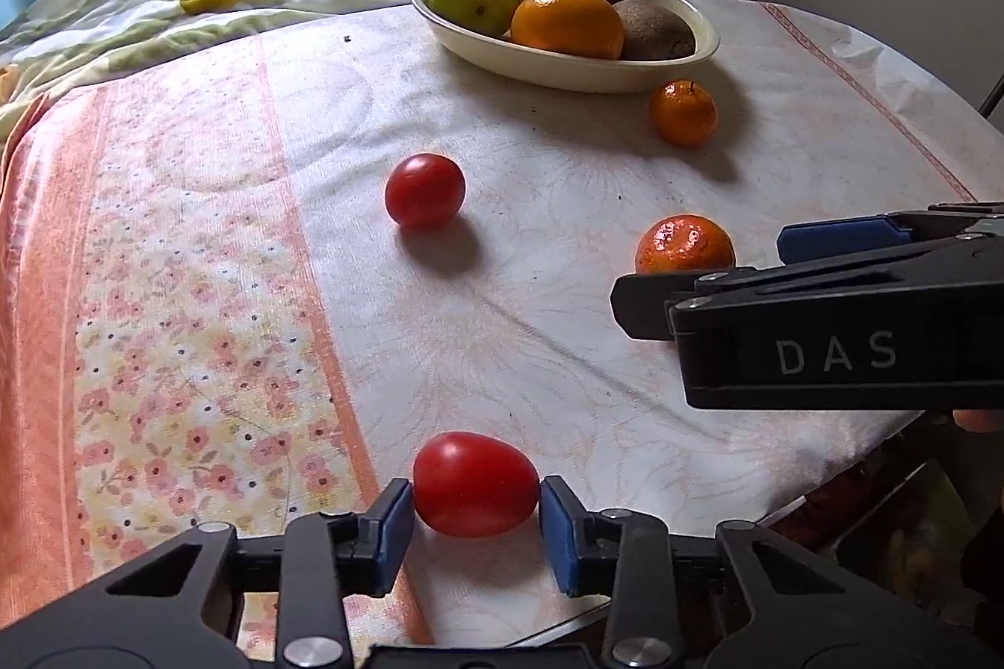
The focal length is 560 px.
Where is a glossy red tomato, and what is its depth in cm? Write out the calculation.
Pixel: (476, 486)
Opposite edges: (475, 434), (475, 537)
Size in pixels = 537 - 434 = 103 px
Physical size ≈ 2.9 cm
Distance = focal length * physical size / size in pixels = 560 * 2.9 / 103 = 15.8 cm
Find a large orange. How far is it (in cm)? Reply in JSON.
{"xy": [562, 21], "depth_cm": 24.8}
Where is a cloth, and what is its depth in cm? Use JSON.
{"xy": [197, 321], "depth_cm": 19.9}
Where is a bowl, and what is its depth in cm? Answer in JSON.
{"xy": [546, 68], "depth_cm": 26.1}
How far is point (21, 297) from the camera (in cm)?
20.0
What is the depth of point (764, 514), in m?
0.168
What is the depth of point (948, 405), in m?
0.062
